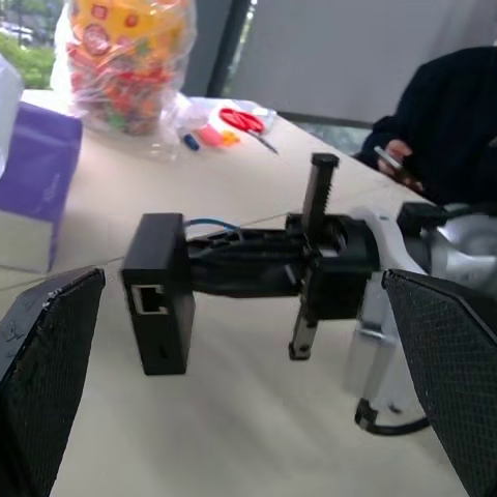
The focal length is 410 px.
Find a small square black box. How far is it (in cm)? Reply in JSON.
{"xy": [157, 264], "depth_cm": 15.0}
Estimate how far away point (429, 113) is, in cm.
92.1
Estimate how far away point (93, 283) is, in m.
0.095
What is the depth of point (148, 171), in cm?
44.9
